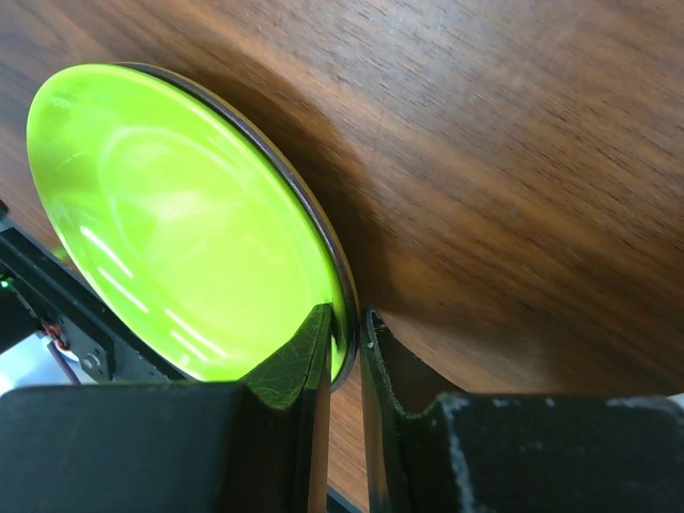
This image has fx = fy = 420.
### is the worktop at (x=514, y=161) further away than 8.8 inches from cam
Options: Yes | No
No

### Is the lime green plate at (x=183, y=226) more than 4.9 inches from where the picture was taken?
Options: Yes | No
Yes

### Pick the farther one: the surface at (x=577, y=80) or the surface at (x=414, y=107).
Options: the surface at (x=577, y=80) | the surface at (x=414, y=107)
the surface at (x=414, y=107)

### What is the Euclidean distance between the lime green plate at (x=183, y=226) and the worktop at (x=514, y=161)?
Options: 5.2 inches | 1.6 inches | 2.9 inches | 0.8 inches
5.2 inches

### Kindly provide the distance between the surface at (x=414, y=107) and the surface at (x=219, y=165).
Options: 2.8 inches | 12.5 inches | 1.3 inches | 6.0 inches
2.8 inches

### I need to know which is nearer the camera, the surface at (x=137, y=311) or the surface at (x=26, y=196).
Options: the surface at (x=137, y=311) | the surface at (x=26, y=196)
the surface at (x=137, y=311)

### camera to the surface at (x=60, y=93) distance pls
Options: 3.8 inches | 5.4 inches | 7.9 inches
5.4 inches

